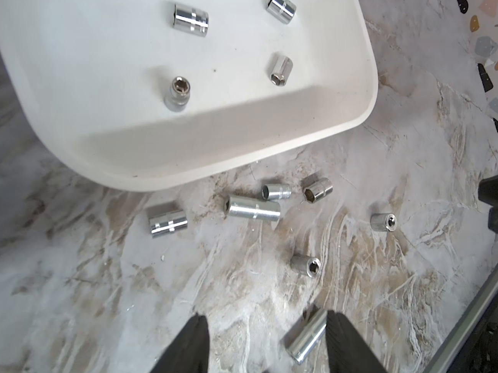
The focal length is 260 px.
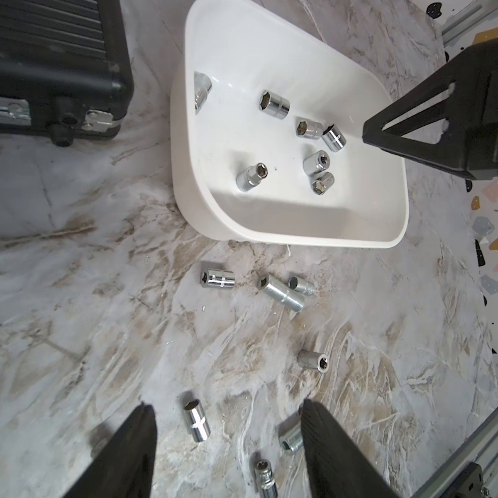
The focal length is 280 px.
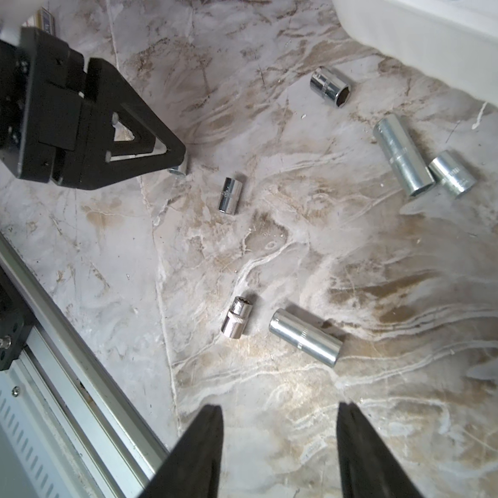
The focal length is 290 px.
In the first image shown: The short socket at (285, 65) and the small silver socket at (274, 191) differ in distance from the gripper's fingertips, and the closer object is the small silver socket.
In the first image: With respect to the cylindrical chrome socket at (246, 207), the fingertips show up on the right side of the frame.
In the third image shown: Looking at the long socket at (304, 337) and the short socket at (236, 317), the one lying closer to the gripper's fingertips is the long socket.
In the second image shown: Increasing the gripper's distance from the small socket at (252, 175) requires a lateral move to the left.
